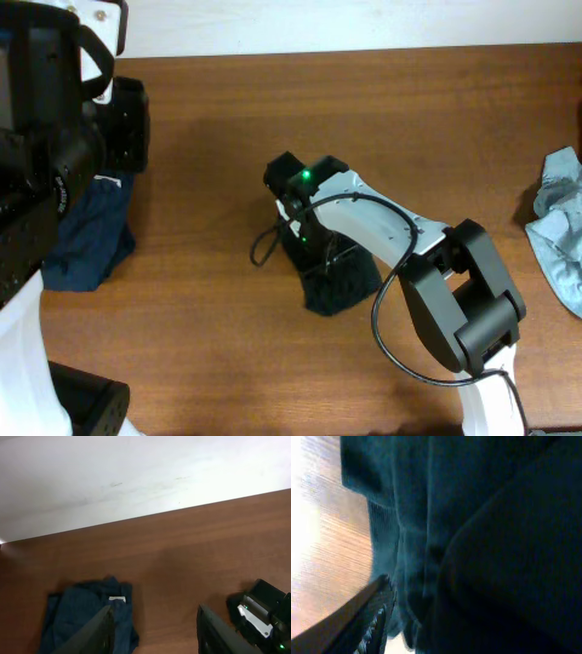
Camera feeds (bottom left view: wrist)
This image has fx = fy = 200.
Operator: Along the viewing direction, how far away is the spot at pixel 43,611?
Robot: 0.626 meters
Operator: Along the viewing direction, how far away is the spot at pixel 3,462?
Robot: 0.496 meters
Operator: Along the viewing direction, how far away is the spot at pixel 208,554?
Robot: 0.609 meters
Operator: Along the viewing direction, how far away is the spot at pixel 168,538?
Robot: 0.664 meters
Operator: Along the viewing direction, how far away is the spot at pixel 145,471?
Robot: 0.557 meters
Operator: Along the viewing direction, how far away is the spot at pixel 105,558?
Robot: 0.675 meters
